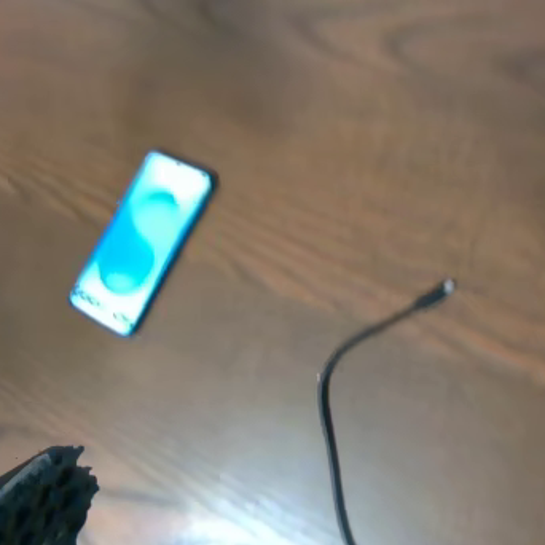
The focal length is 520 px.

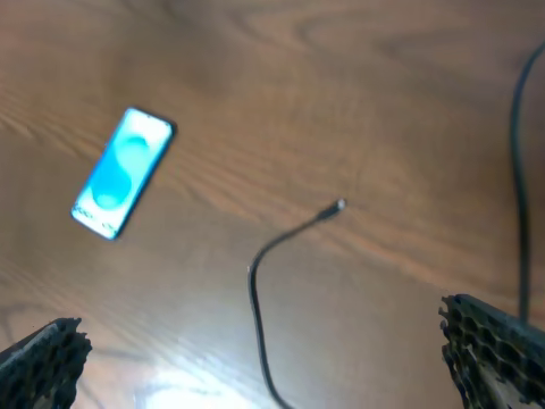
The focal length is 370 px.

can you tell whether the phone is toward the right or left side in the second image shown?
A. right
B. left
B
